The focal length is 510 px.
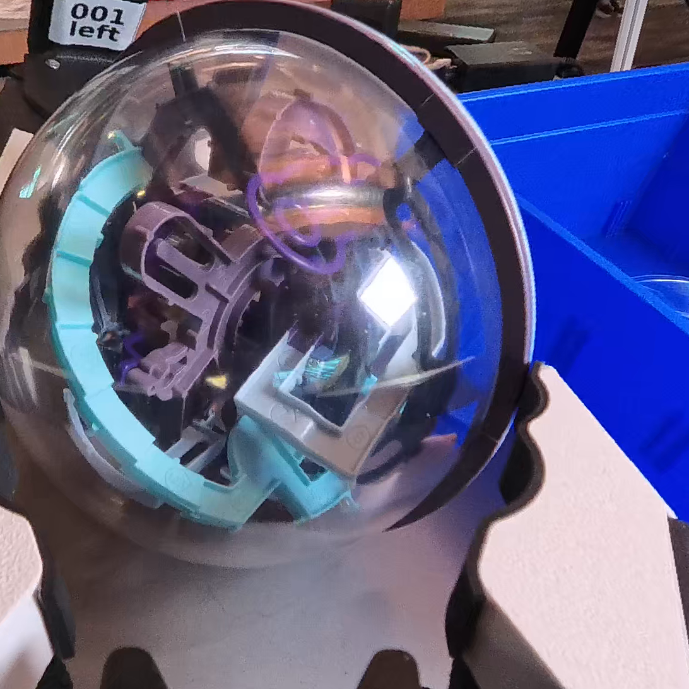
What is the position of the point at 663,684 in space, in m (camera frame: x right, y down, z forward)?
(0.035, 0.039, 0.061)

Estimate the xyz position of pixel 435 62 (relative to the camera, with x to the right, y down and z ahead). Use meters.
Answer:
(0.087, -0.296, 0.596)

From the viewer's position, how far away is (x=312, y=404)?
11.9cm

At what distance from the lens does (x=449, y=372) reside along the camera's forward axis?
128mm

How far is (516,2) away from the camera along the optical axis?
402.1 centimetres

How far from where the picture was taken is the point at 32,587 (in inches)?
2.32

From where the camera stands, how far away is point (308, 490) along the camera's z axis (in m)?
0.122

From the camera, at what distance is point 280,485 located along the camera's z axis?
0.121 meters

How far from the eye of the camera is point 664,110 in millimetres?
354

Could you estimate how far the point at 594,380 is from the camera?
0.201m

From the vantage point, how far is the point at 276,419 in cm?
11.5

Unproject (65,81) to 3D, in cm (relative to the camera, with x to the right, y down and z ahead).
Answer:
(-12.8, -11.7, 22.1)
